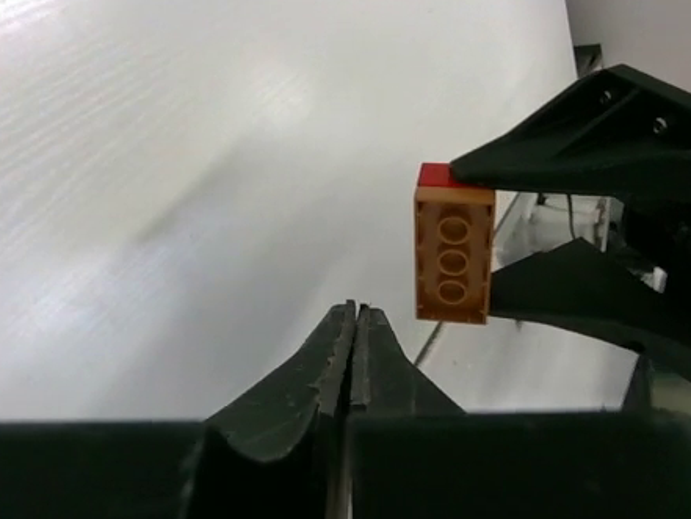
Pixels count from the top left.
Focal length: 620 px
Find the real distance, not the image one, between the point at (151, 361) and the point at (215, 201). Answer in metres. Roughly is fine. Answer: 0.09
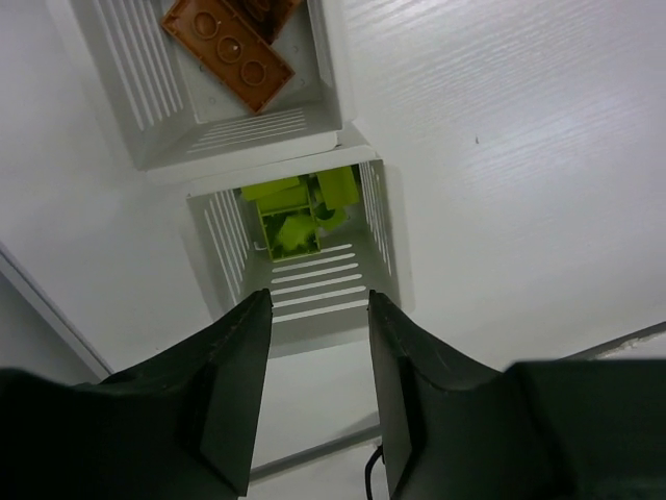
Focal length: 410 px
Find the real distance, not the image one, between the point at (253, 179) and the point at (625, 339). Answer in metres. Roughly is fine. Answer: 0.35
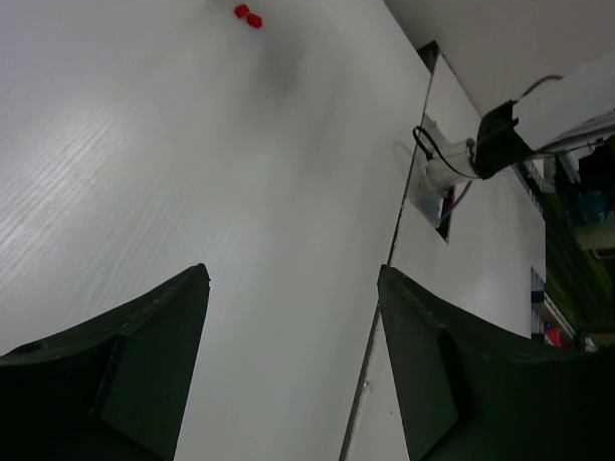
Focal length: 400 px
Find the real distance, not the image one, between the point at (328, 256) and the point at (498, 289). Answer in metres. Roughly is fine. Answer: 0.49
